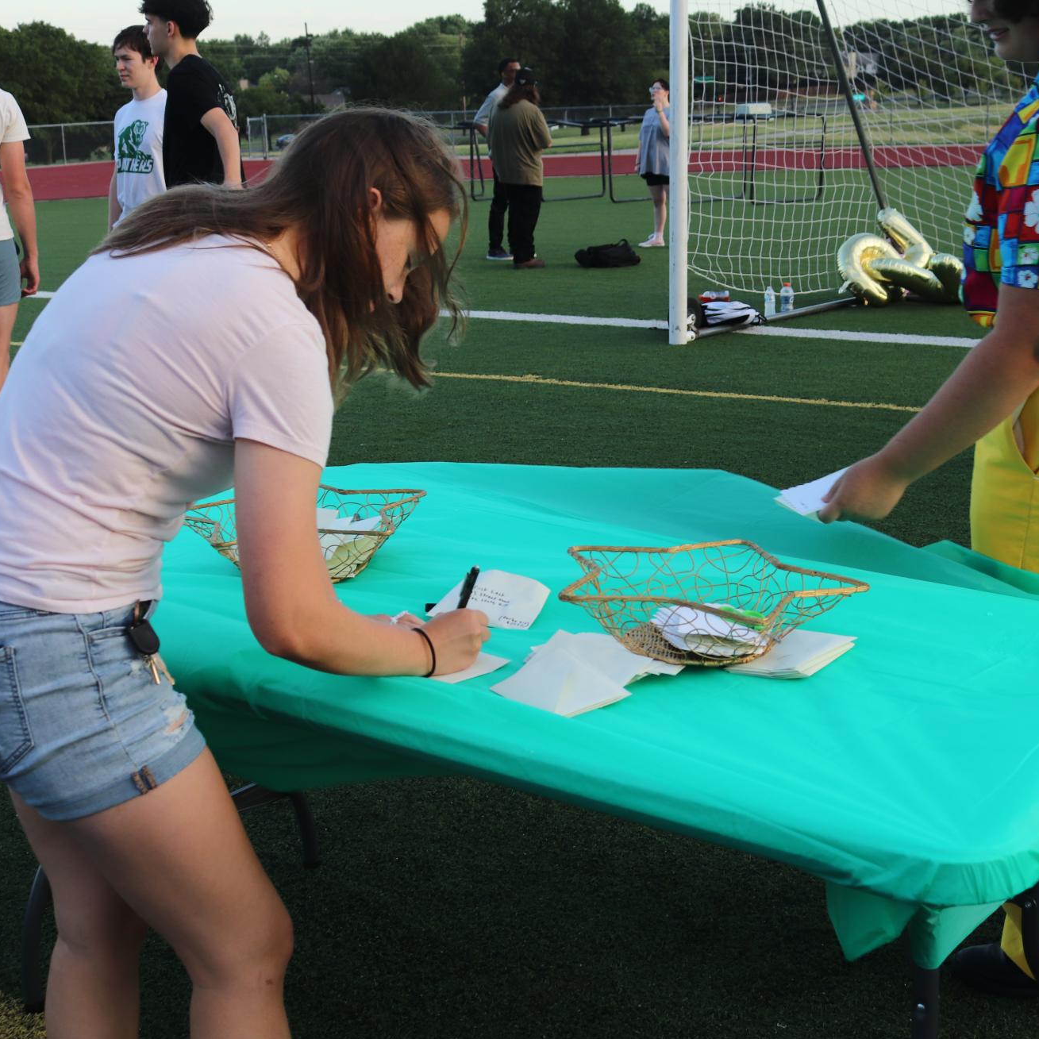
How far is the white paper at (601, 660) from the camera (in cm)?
158.3
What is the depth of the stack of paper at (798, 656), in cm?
158.5
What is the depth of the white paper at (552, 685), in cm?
149.5
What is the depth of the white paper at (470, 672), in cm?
159.1
